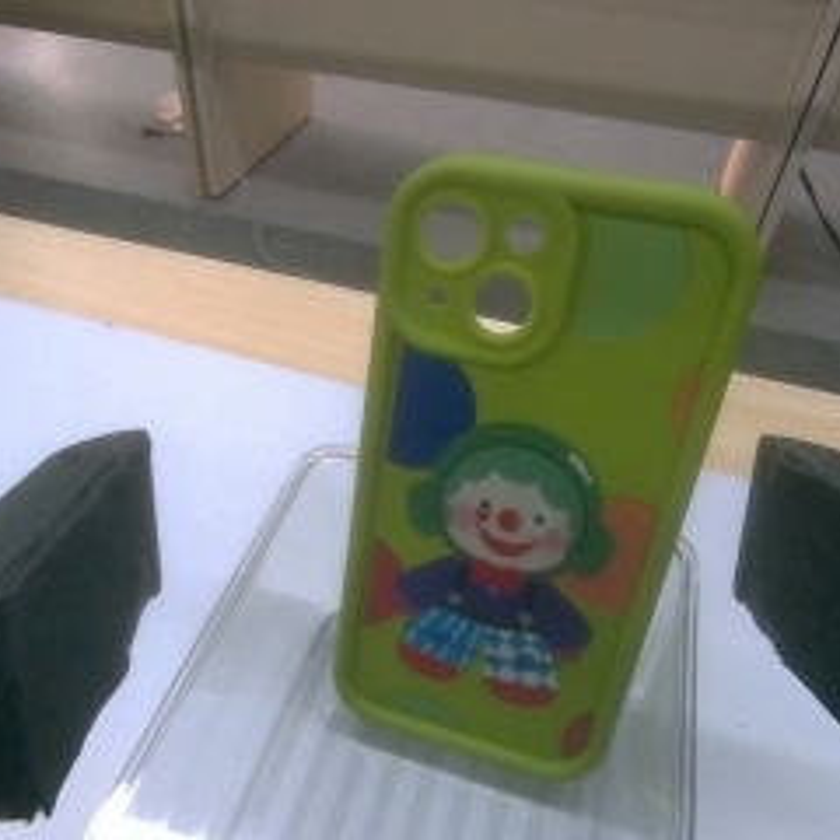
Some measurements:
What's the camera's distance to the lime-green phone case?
Roughly 0.174 meters.
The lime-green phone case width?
Roughly 0.076 meters.
